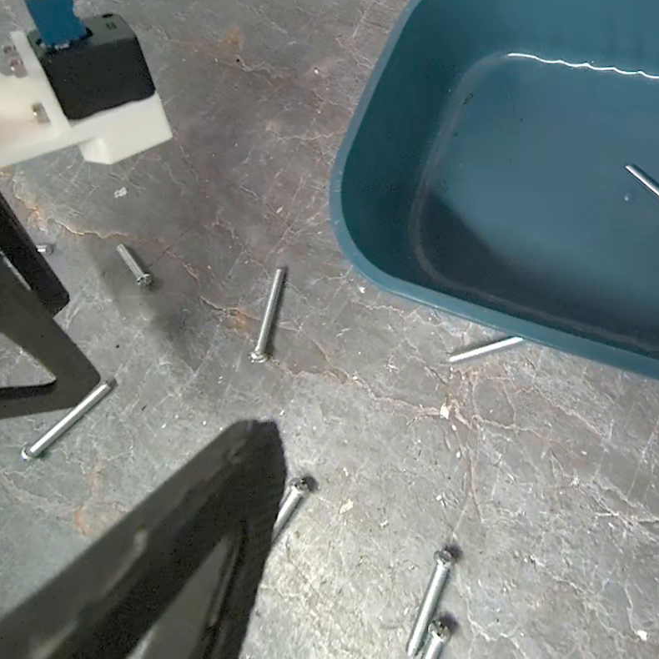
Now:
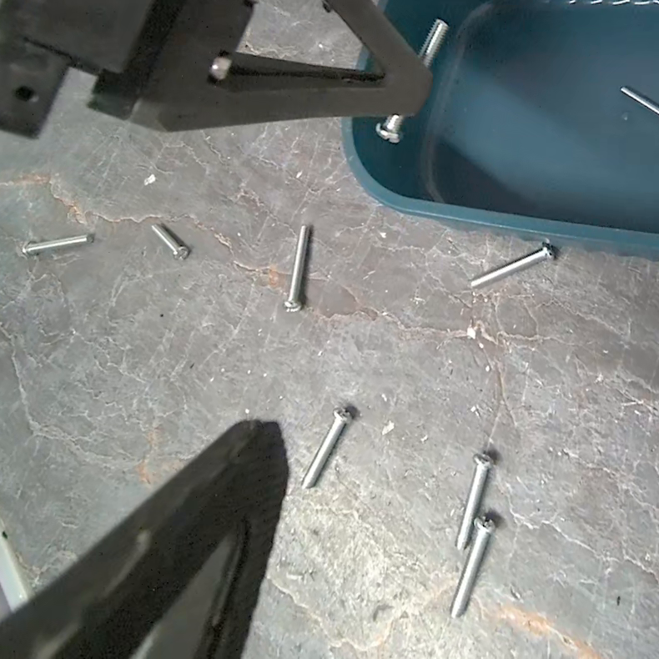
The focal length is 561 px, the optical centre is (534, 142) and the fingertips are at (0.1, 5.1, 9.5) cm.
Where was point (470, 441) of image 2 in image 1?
[432, 533]
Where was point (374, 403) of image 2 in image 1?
[334, 476]
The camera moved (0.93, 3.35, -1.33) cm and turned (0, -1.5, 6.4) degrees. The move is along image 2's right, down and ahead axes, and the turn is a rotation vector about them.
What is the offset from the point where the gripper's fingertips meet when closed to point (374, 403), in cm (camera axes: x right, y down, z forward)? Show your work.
Same point in image 1: (334, 476)
Lens distortion: small
Without the rotation = (334, 476) rotated by (0, 1.5, -6.4) degrees = (388, 493)
Disparity in y = 493 − 403 = 90 px
Pixels from centre = 493 − 142 = 351 px
Depth = (focal length × move down − pixels from centre × move ahead) ÷ disparity = (561 × 3.35 − 351 × (-1.33)) ÷ 90 = (1879.35 − (-466.83)) ÷ 90 = 2346.18 ÷ 90 = 26.1 cm
Right of the camera ≈ -7.5 cm
Down from the camera ≈ 11.3 cm
Offset = (right, down, depth) − fingertips = (-7.5, 11.3, 26.1) − (0.1, 5.1, 9.5) = (-7.6, 6.2, 16.6) cm
Between the fingers? no
